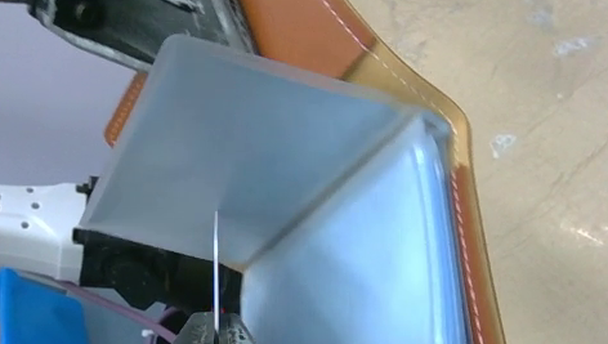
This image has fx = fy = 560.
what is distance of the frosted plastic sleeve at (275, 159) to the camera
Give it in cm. 14.3
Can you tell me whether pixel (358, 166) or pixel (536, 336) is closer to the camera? pixel (358, 166)
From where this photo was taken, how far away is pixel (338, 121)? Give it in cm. 13.7
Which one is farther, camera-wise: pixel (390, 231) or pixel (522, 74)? pixel (522, 74)
